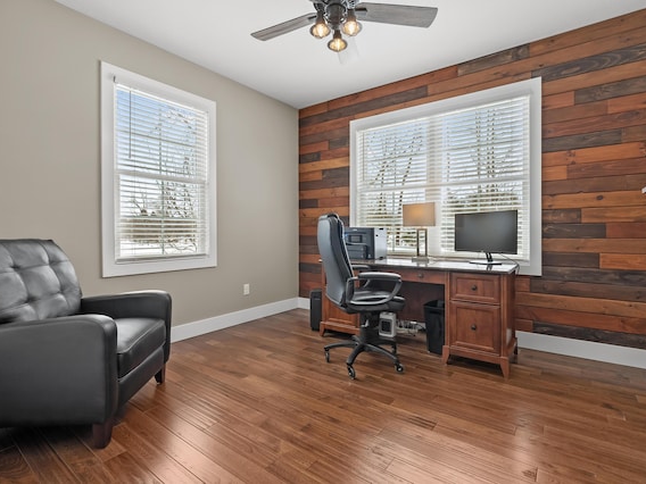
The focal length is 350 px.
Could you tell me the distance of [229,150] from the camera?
12.8 feet

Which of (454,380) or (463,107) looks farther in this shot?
(463,107)

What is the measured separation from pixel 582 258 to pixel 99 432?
11.5 ft

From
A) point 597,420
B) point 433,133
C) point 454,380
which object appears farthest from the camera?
point 433,133

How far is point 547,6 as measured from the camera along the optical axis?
260 centimetres

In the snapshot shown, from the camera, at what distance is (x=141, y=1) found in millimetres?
2620

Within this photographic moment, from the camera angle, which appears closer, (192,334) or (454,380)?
(454,380)

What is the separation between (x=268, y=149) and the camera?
4.40 metres

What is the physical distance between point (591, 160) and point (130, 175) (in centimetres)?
384

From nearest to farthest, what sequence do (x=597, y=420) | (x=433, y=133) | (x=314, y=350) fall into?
(x=597, y=420)
(x=314, y=350)
(x=433, y=133)

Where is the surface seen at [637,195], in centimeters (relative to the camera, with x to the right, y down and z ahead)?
(240, -35, 265)

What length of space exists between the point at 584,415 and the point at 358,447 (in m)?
1.33

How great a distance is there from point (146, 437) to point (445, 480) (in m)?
1.45

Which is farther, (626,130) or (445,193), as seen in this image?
(445,193)

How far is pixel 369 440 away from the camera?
1.78 m

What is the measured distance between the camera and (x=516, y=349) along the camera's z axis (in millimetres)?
3019

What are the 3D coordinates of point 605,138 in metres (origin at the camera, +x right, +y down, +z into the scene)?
(2.25, -0.83, 2.77)

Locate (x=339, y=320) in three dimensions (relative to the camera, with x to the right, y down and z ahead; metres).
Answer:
(0.17, 0.79, 3.52)

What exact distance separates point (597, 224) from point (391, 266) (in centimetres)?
167

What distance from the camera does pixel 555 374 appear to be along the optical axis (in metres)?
2.56

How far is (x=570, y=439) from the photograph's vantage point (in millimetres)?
1754

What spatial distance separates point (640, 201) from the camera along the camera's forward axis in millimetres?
2637

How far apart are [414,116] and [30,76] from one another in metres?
3.30
